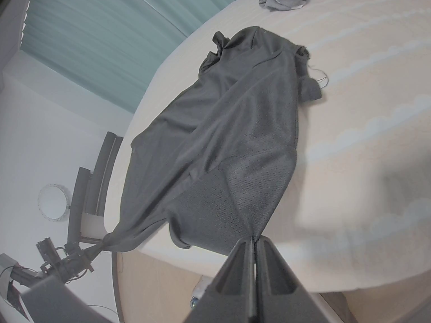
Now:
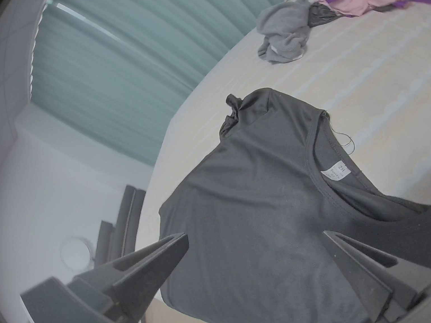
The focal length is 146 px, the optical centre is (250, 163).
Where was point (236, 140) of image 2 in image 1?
[213, 74]
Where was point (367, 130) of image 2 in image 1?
[346, 69]
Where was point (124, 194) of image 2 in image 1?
[104, 140]
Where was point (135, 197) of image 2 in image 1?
[115, 144]
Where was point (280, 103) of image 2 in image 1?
[264, 40]
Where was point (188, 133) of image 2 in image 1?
[172, 75]
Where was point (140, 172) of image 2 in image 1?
[122, 119]
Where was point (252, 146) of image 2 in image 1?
[226, 79]
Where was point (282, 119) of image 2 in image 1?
[262, 55]
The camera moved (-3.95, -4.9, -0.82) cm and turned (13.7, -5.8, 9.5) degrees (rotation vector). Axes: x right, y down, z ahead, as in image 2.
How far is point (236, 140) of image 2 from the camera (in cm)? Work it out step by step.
Same point in image 1: (213, 74)
Lens distortion: too large to triangulate
Depth by eye ≈ 31.5 cm
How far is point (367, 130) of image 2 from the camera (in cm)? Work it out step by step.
Same point in image 1: (346, 69)
Lens distortion: too large to triangulate
Depth by eye ≈ 14.8 cm
